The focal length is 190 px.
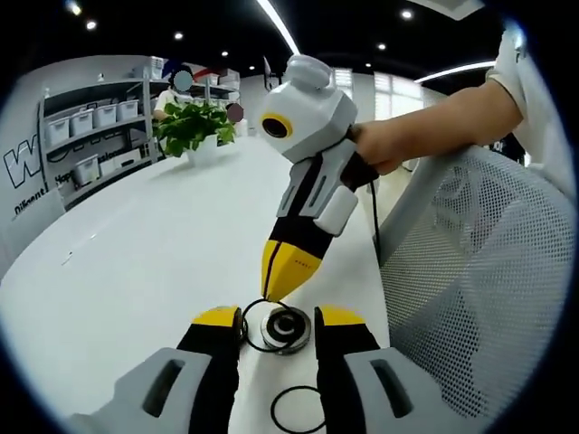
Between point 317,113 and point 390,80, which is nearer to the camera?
point 317,113

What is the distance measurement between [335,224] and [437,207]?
0.561 feet

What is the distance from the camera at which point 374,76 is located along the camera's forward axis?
4.07 m

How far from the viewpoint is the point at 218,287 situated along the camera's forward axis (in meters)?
0.20

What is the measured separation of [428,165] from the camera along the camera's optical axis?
0.663ft

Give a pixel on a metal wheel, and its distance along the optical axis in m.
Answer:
(285, 328), 0.136 m

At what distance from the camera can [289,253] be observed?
0.13 meters

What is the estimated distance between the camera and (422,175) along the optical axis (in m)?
0.21

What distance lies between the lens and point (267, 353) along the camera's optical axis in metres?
0.13

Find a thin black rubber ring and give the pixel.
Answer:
[246, 328]

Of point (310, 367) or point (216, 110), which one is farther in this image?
point (216, 110)

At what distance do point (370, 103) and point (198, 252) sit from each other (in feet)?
20.43

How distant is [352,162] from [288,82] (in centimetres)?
8.1

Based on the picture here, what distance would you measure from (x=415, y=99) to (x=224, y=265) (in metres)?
6.87

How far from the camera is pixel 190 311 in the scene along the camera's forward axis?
0.17m

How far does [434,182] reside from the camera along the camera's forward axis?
192 mm

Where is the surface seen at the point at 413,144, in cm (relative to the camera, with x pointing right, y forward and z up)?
(13.6, 15.5, 8.0)

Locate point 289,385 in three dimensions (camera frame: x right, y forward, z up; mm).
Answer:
(4, 106, -126)

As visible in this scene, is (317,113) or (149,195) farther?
(149,195)
